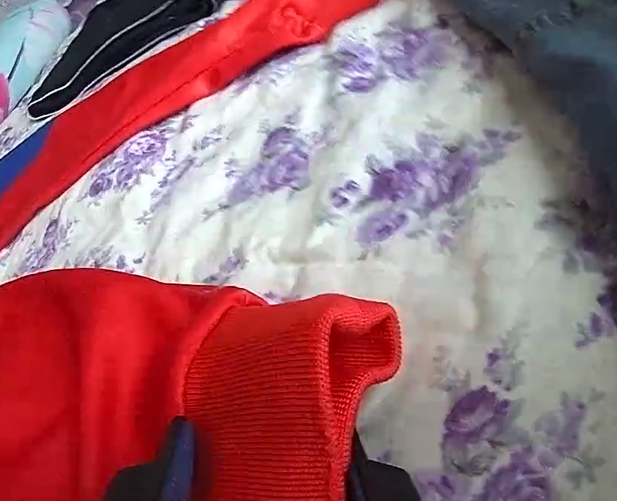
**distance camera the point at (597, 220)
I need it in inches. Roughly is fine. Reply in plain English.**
Somewhere near 4 inches.

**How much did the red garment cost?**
Can't tell from the photo.

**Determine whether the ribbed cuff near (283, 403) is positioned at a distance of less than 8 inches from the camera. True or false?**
True

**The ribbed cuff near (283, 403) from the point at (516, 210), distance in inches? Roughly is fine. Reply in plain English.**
Roughly 3 inches in a straight line.

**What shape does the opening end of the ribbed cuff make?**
It makes a flattened tube shape with an open end.

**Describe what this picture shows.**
A gripper is at the ribbed cuff of a red garment lying on a white cloth with purple flowers, with other clothes or fabrics around it.

